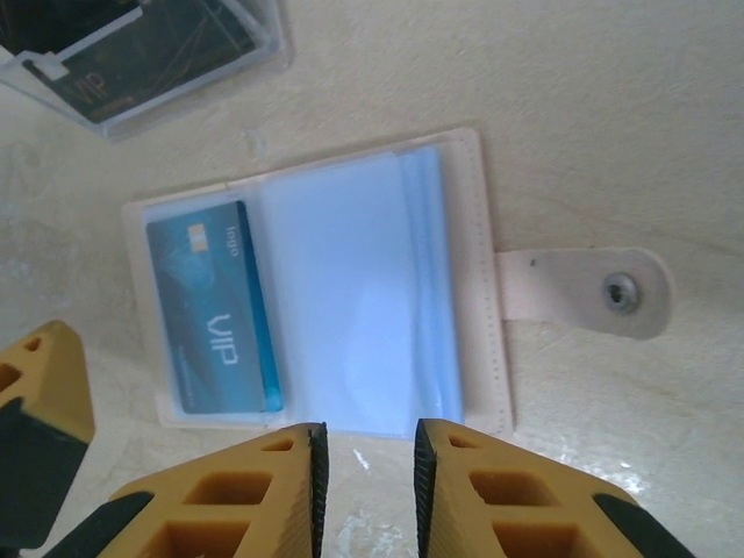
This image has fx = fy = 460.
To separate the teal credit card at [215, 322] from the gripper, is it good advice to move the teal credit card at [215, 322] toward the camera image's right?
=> no
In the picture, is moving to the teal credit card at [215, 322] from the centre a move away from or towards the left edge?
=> towards
